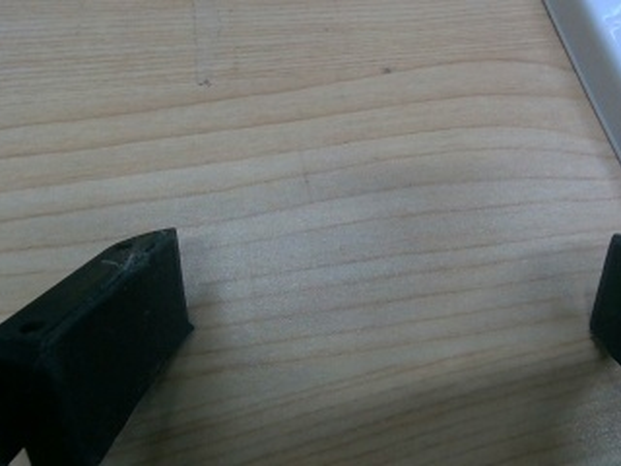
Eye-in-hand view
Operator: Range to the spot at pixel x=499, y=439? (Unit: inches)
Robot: 3.3 in.
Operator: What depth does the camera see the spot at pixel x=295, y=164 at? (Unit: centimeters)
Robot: 11.5 cm.
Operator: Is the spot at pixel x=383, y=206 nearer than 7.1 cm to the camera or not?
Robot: No.
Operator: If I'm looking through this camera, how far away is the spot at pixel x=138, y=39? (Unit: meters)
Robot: 0.139 m.
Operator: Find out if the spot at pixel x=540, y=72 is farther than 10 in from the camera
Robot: No.
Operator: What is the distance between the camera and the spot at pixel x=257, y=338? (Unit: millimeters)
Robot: 96 mm.
